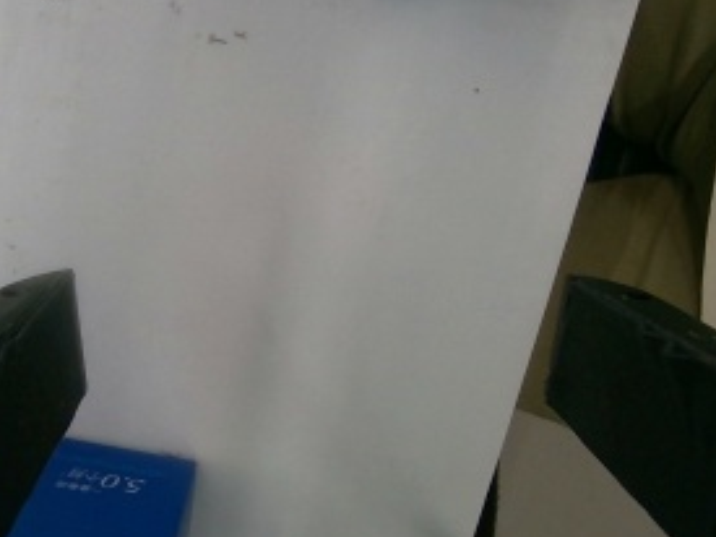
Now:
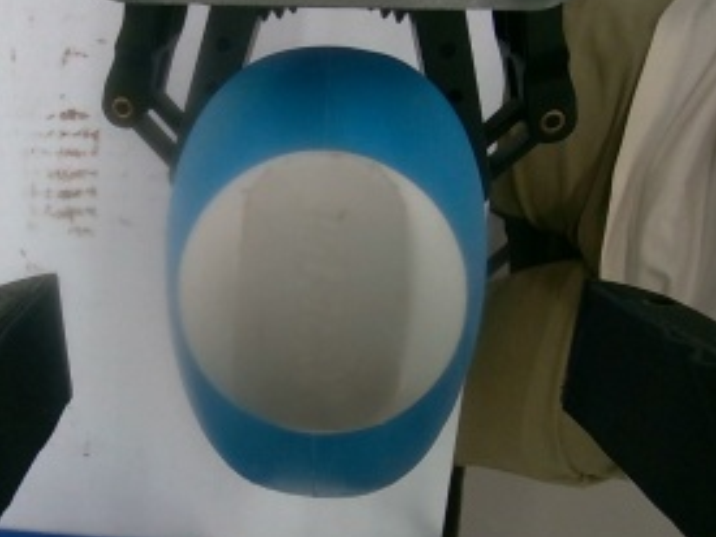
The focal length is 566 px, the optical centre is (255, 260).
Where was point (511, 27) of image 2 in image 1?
moved
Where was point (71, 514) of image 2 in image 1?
hidden
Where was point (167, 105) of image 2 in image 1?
moved
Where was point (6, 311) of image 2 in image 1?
on the gripper
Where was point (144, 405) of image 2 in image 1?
[119, 259]
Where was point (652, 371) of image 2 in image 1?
on the gripper
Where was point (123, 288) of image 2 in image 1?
[107, 86]
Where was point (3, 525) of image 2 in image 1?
out of view
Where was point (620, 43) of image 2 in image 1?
out of view
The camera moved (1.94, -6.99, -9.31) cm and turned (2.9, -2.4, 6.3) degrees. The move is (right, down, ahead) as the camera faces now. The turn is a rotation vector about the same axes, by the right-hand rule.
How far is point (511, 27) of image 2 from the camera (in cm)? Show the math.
Match in image 1: it moved, so can't triangulate
Depth ≈ 11.1 cm
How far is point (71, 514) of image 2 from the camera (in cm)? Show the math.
Match in image 1: hidden, so can't triangulate
Depth ≈ 35.3 cm
